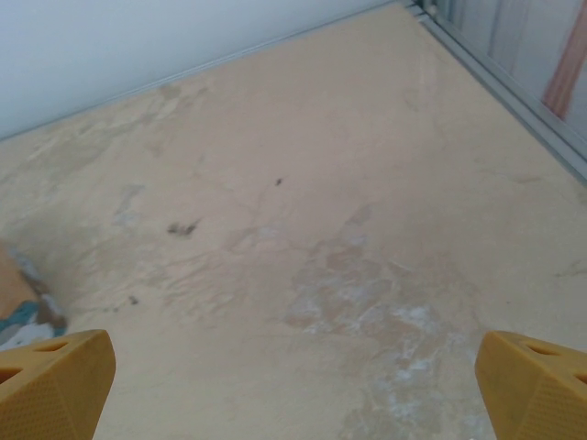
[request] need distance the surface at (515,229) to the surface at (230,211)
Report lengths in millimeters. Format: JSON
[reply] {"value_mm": 231}
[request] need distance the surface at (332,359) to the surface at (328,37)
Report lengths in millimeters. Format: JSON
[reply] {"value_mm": 408}
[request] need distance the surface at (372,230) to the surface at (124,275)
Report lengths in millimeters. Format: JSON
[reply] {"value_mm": 219}
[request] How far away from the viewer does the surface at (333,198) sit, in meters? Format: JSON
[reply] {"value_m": 0.315}
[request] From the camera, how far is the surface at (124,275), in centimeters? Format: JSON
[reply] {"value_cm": 31.9}
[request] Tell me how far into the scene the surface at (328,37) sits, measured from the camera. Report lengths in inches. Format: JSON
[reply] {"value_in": 18.6}
